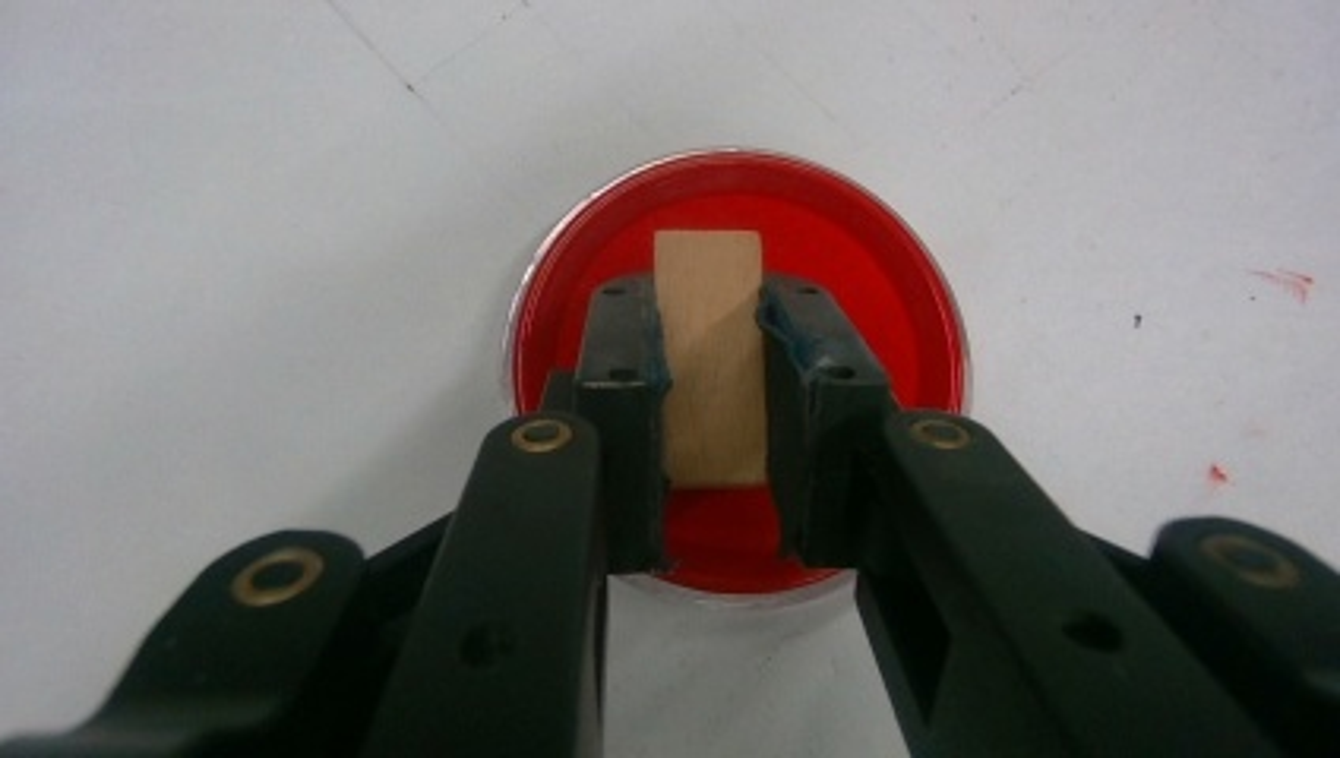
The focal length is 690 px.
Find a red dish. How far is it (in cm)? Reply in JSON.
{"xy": [839, 244], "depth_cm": 12.2}
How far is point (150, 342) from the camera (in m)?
0.128
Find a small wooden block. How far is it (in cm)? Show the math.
Position in the image: (709, 260)
Edge pixels: (706, 230), (714, 486)
Size in pixels = √((714 − 706)² + (486 − 230)²) = 256 px
Actual size ≈ 3.8 cm
Distance from the camera = focal length × actual size ÷ size in pixels = 690 × 3.8 ÷ 256 = 10.2 cm
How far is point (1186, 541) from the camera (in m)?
0.064
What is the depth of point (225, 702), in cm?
4.8
